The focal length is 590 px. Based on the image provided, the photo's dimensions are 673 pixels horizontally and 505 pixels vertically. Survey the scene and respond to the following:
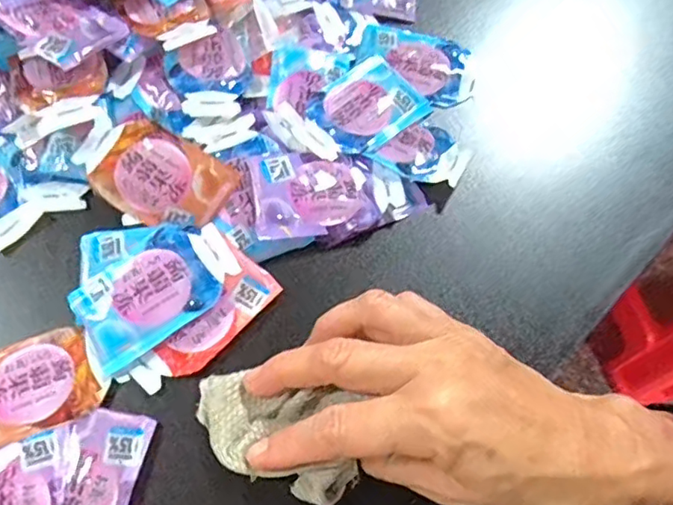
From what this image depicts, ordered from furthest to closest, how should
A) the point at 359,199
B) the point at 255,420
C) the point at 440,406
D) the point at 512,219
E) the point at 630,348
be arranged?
the point at 512,219 > the point at 630,348 > the point at 359,199 > the point at 255,420 > the point at 440,406

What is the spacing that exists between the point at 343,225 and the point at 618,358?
88.3cm

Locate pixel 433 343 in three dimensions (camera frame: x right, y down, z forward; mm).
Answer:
(41, 38, 249)

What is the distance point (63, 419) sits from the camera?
26.6cm

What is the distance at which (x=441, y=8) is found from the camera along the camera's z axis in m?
0.867

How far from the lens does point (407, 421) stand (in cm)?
22.9

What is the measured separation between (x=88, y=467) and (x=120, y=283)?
0.273ft

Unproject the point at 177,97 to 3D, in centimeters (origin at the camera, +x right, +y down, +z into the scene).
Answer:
(-8.5, -8.3, 31.6)

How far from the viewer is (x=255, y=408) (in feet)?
0.893

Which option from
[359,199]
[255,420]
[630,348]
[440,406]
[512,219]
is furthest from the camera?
[512,219]

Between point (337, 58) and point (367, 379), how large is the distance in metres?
0.197

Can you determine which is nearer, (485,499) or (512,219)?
(485,499)

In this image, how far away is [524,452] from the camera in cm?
22.9

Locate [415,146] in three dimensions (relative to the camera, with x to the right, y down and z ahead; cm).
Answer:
(4.3, -5.8, 32.2)

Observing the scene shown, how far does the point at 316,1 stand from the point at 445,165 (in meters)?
0.131

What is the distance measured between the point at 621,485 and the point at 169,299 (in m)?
0.211

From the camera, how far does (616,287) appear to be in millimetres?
1093

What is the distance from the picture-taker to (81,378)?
0.900ft

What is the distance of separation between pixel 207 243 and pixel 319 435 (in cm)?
11.0

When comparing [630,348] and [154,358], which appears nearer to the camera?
[154,358]

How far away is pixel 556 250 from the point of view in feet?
3.691

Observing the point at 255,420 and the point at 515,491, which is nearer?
the point at 515,491

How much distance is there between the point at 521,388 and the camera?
247mm
